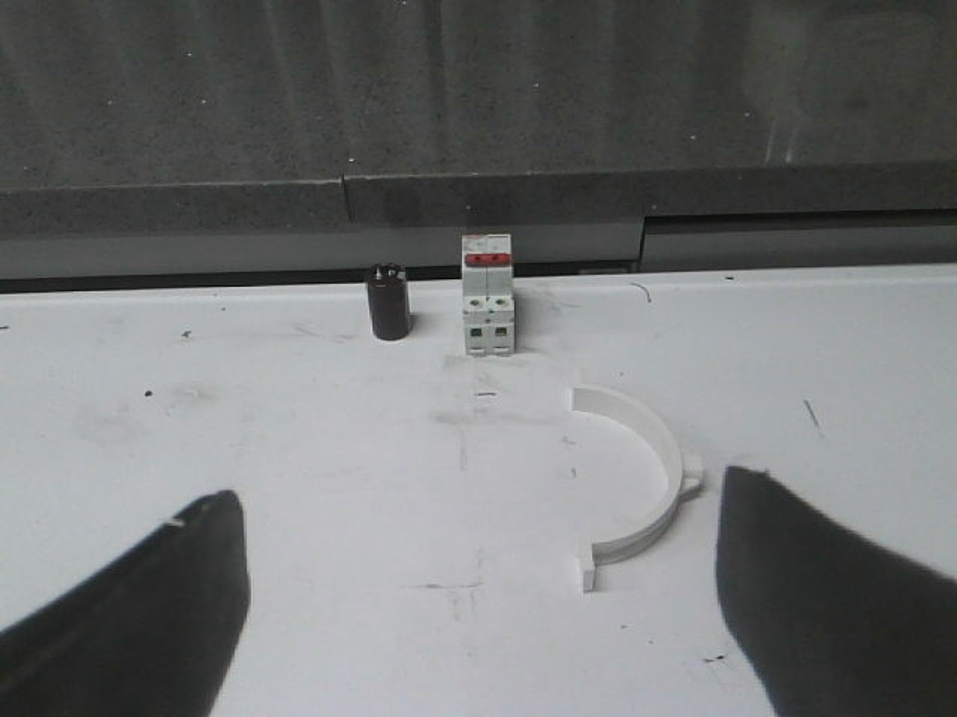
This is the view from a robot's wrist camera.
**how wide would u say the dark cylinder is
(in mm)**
26 mm

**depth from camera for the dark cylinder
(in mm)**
511 mm

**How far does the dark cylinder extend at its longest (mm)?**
58 mm

